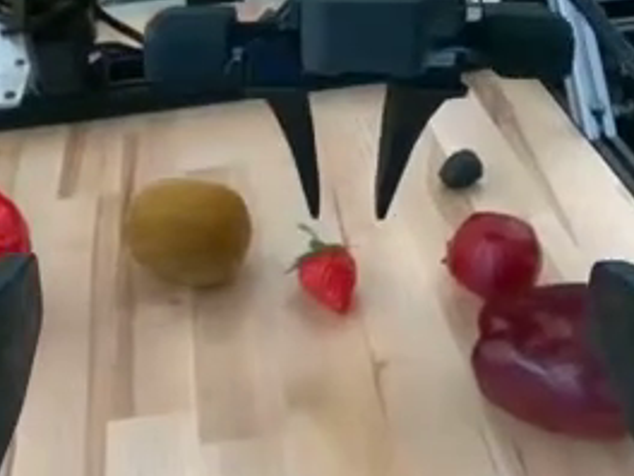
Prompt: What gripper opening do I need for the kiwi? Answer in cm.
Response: 7.2 cm

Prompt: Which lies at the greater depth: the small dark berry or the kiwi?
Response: the small dark berry

